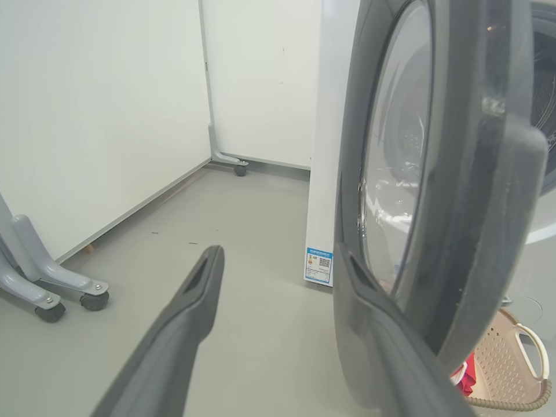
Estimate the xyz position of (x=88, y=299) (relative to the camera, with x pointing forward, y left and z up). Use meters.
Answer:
(0.598, 0.411, -0.197)

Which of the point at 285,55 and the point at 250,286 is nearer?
the point at 250,286

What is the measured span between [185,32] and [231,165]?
53.0 cm

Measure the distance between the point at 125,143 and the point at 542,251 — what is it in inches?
40.33

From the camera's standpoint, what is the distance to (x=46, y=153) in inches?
25.51

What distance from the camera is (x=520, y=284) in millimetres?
512

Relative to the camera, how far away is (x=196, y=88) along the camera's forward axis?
1051 mm

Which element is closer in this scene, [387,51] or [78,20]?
[387,51]

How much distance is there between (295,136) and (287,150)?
72 mm

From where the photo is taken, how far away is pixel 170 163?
103.4 cm

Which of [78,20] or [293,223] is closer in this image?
[78,20]

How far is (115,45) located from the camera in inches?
28.57

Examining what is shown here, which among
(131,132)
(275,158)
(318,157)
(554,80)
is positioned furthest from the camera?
(275,158)

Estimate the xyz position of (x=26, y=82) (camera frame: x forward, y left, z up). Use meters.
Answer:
(0.569, 0.546, 0.274)

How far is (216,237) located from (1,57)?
2.065ft

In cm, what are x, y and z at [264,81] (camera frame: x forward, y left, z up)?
(101.2, 4.7, 46.4)

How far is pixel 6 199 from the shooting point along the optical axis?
595mm

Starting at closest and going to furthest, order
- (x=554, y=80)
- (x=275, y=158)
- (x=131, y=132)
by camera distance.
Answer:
(x=554, y=80) → (x=131, y=132) → (x=275, y=158)

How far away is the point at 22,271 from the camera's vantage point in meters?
0.644

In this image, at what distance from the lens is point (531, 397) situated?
1.302 feet

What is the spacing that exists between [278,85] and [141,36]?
1.509 ft

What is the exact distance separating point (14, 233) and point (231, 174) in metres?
0.734

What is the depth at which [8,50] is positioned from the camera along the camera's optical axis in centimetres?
52.5
